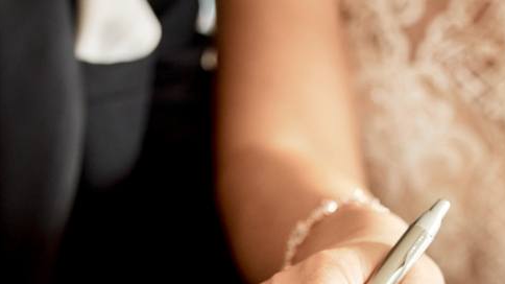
Q: Where along the depth axis is the pearl bracelet at (325,213), counting from the camera?
A: 79.7 cm
